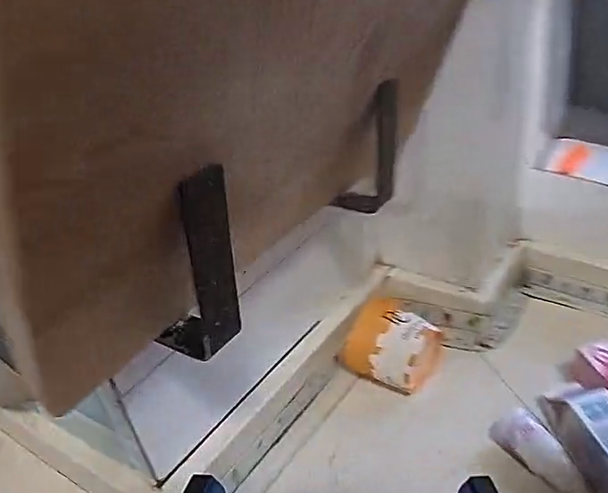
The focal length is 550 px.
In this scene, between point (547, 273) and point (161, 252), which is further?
point (547, 273)

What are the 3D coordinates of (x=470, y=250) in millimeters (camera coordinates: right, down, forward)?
(125, 1, 403)

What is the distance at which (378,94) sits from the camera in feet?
0.976

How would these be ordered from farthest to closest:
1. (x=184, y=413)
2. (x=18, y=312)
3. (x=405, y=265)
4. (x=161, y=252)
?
(x=405, y=265) → (x=184, y=413) → (x=161, y=252) → (x=18, y=312)

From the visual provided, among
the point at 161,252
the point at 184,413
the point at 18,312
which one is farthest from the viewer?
the point at 184,413

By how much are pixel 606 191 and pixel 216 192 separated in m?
0.366

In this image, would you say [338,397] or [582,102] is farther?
[582,102]

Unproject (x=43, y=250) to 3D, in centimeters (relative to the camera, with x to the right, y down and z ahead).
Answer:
(-7.6, -0.2, 14.8)

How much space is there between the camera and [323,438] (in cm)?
33.9

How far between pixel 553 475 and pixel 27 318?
287 mm

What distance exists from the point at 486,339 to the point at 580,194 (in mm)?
160

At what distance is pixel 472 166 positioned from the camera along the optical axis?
1.252ft

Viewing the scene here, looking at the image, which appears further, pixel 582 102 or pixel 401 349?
pixel 582 102

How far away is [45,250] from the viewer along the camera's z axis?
148mm

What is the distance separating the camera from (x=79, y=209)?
15.3 centimetres

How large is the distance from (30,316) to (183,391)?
144mm

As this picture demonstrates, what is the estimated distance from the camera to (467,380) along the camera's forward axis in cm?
37.4

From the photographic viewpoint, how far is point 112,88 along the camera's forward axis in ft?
0.471

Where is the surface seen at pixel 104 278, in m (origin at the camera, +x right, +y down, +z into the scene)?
(-0.067, 0.009, 0.176)

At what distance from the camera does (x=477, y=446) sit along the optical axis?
0.318 m

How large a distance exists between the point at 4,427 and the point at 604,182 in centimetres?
52.4

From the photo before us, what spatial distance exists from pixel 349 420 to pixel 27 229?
0.266 m

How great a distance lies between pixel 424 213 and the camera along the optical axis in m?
0.407
